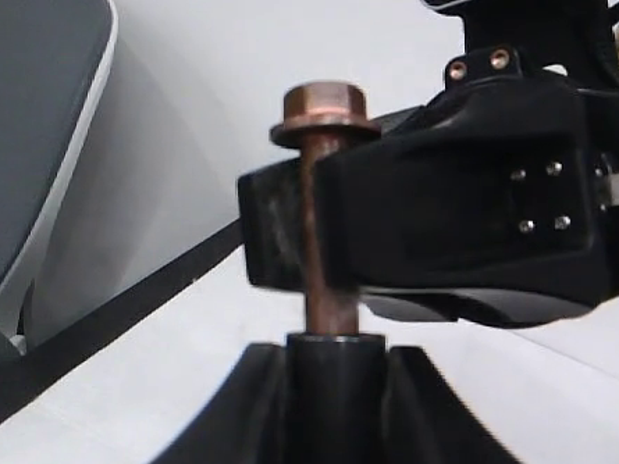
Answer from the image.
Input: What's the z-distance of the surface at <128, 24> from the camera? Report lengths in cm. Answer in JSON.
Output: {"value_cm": 80.6}
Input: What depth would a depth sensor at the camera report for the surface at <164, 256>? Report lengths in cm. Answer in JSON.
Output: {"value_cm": 92.0}
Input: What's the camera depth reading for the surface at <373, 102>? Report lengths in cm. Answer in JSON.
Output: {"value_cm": 70.4}
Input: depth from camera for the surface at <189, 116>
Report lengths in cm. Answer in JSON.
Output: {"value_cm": 81.7}
